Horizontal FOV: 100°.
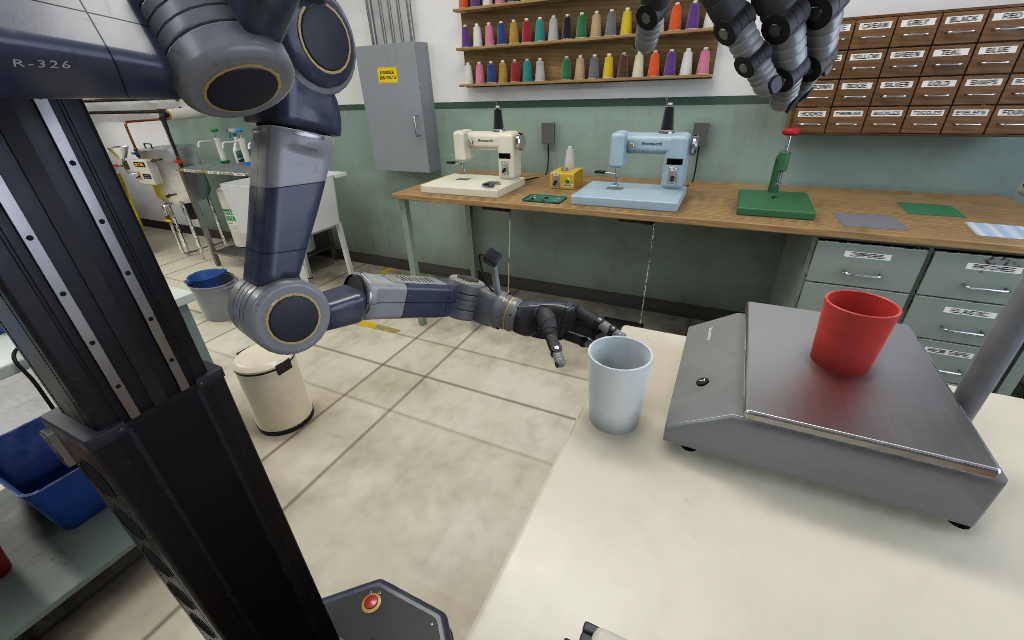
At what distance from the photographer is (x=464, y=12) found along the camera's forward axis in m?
2.506

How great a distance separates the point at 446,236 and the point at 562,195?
137.0 cm

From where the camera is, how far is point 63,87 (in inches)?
11.28

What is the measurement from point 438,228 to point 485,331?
107.6 centimetres

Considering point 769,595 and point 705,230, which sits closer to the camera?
point 769,595

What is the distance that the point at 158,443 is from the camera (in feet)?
1.819

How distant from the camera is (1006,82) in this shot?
164.3 centimetres

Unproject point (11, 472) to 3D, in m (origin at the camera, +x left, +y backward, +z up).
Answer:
(1.714, -1.472, -0.522)

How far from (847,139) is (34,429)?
3.554m

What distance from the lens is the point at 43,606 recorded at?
1.147m

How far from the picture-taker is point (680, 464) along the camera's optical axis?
0.578 metres

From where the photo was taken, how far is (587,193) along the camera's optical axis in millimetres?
2038

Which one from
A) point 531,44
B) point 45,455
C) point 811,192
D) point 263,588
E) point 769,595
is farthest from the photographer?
point 531,44

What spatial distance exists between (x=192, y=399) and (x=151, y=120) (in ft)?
15.619

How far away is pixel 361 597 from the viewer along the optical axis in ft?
3.571

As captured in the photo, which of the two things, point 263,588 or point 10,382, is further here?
point 10,382

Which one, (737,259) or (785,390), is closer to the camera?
(785,390)

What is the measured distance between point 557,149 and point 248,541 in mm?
2531

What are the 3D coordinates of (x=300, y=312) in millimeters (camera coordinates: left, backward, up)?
(246, -500, 9)

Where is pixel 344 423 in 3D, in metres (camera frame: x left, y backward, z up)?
(0.790, -2.027, -0.488)

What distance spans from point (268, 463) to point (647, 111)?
2.559 meters

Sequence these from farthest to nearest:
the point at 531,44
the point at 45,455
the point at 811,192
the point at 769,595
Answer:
the point at 531,44, the point at 811,192, the point at 45,455, the point at 769,595

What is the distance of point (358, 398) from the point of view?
218.7 centimetres
